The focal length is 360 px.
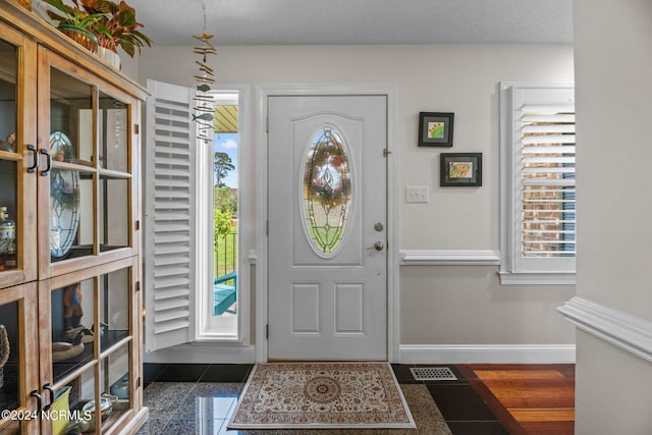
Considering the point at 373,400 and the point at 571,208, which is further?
the point at 571,208

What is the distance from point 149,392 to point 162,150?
1.66 m

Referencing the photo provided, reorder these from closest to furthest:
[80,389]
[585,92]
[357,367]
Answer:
[585,92] → [80,389] → [357,367]

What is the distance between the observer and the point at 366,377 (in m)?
2.57

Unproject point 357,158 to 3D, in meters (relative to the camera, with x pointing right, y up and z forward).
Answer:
(0.25, 0.47, 2.84)

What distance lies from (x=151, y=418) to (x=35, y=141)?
65.5 inches

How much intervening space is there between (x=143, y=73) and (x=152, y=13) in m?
0.57

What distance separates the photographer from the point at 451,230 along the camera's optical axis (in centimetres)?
284

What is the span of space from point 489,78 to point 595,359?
2.37 metres

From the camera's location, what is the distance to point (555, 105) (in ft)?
9.12

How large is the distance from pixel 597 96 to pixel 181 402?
2.58 meters

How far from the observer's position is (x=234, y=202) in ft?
12.1

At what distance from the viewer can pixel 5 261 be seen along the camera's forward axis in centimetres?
117

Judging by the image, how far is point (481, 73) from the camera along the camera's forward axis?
2822 mm

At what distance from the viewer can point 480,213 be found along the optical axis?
2844 millimetres

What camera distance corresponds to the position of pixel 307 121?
9.32ft

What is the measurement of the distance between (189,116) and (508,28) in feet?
7.90

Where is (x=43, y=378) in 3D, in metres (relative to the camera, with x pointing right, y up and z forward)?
(-1.01, -0.57, 1.28)

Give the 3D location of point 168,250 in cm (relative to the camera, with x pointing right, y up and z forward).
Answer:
(-114, -24, 261)

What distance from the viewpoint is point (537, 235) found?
9.18 feet

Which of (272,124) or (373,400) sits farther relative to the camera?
(272,124)

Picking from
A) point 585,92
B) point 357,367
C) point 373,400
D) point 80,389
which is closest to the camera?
point 585,92
